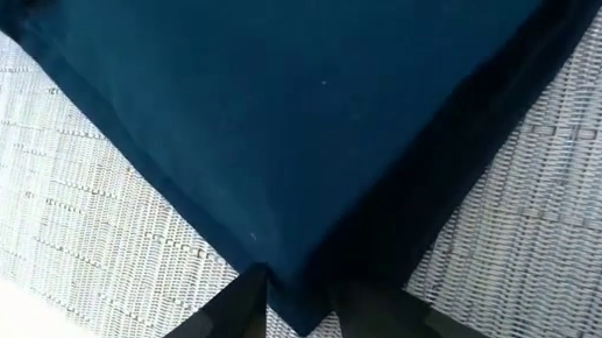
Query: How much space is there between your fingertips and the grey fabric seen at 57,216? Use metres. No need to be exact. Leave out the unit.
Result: 0.12
